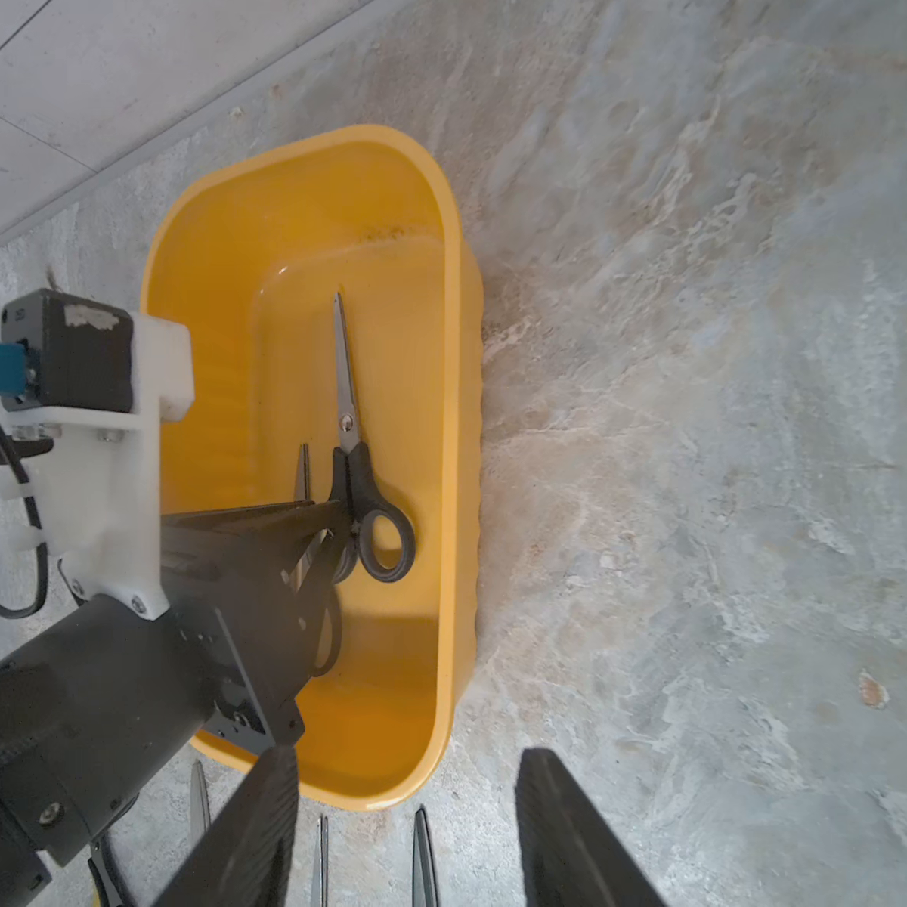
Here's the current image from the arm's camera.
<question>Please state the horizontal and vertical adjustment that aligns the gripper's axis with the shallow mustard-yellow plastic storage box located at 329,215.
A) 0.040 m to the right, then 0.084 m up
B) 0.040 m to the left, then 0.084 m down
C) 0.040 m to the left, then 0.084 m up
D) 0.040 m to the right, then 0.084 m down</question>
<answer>C</answer>
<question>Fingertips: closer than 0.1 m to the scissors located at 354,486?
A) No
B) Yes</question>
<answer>A</answer>
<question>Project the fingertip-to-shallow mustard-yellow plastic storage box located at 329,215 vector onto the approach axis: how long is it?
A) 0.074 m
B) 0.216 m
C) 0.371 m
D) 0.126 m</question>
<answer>B</answer>
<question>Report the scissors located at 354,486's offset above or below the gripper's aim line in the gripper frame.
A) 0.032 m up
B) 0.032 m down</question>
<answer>B</answer>
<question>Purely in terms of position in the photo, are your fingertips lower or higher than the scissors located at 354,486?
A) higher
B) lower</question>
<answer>B</answer>
